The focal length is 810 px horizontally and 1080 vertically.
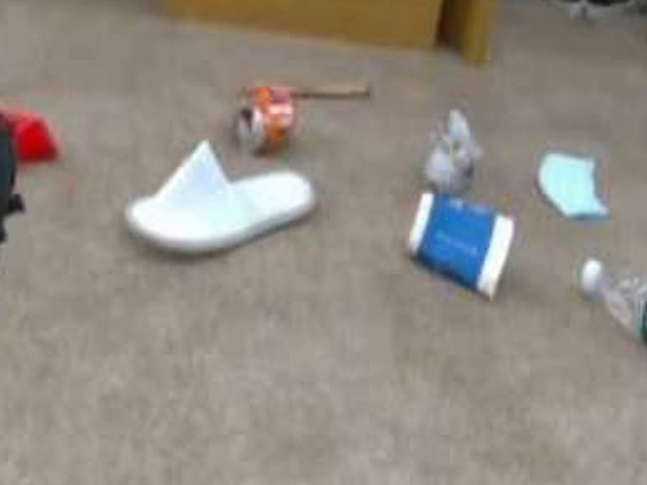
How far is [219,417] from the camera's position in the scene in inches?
28.60

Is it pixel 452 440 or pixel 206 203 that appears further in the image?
pixel 206 203

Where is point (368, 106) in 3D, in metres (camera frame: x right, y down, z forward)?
(0.078, -0.182, 1.404)

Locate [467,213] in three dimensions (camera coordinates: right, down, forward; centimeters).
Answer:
(17.6, -2.9, 99.8)

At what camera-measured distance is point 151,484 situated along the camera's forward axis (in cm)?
64.9

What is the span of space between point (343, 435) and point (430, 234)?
306 millimetres

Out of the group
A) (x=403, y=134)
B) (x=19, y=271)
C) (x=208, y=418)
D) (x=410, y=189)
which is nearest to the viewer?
(x=208, y=418)

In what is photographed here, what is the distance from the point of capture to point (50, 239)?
0.875m

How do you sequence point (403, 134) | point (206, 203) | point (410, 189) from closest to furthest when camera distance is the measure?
point (206, 203) → point (410, 189) → point (403, 134)

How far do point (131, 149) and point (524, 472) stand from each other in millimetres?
608

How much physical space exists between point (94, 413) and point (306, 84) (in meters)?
0.821

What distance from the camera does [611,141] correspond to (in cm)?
154.8

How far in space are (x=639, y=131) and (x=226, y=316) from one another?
111.8 centimetres

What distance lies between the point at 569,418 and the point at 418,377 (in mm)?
157

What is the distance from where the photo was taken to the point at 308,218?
3.426ft

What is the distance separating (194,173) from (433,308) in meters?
0.304

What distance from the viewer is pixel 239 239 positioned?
0.950 m

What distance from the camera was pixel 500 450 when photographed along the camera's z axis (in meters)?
0.780

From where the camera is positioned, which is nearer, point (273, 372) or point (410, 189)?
point (273, 372)

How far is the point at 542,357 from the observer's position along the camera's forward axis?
91.5 cm

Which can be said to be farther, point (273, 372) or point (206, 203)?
point (206, 203)

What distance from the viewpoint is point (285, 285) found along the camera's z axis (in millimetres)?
908

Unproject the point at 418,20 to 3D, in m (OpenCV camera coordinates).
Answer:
(0.203, -0.360, 1.710)
